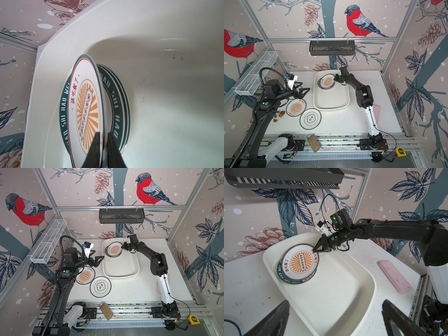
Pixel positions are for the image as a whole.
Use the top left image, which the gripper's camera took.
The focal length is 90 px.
The z-distance from the camera to the sunburst plate near x=86, y=101 is 15 cm.
The camera sees the point at x=24, y=43 at a depth of 45 cm.
The range from the camera to the point at x=36, y=77 is 20 cm.
Of the point at x=2, y=75 and the point at x=31, y=101, the one nearer the lens is the point at x=31, y=101.
Relative to the point at x=69, y=73, the point at x=16, y=34 is further back by 15 cm.
The distance from the sunburst plate near x=86, y=101 to the point at x=0, y=145 is 66 cm.
The distance from the camera to the point at x=0, y=145 is 43 cm.
